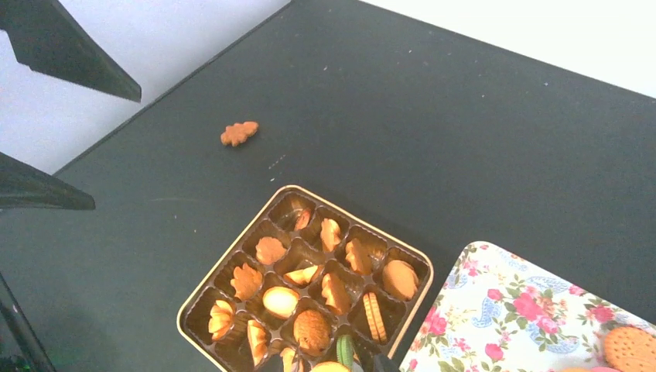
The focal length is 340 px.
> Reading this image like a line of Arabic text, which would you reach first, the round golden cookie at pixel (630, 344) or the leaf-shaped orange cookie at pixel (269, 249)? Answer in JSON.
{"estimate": "the round golden cookie"}
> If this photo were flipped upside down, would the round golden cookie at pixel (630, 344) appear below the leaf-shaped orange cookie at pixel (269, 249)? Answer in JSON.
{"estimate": "no"}
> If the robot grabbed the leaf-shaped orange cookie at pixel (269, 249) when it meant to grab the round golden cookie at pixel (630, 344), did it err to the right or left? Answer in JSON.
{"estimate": "left"}
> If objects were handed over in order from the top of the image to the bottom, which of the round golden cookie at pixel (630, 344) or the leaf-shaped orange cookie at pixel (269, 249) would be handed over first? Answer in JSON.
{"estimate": "the leaf-shaped orange cookie"}
